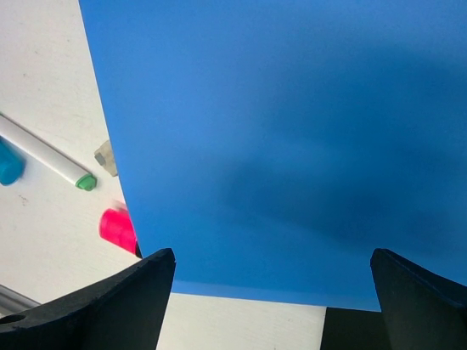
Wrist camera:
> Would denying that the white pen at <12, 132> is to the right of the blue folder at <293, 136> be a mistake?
No
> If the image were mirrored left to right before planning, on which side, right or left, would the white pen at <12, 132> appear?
Right
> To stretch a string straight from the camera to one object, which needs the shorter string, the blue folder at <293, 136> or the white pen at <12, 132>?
The blue folder
